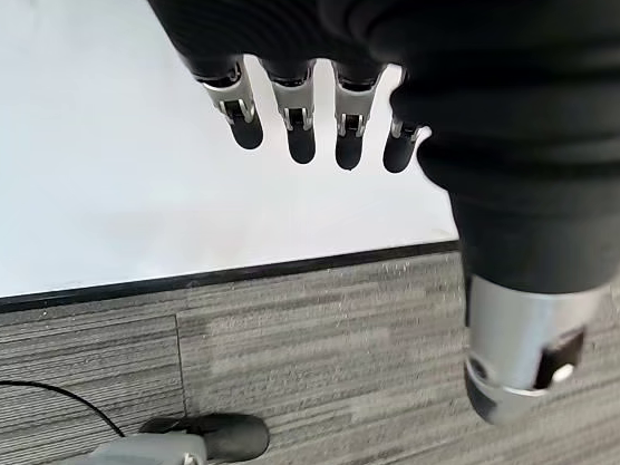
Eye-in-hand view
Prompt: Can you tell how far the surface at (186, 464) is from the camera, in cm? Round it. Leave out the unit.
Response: 38

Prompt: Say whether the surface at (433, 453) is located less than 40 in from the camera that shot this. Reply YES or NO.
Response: YES

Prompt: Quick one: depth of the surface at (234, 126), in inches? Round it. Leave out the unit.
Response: 6

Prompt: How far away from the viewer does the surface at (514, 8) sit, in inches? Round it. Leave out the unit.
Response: 2

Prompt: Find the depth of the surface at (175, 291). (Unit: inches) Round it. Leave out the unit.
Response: 23

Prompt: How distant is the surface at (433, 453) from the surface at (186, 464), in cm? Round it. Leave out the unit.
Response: 43

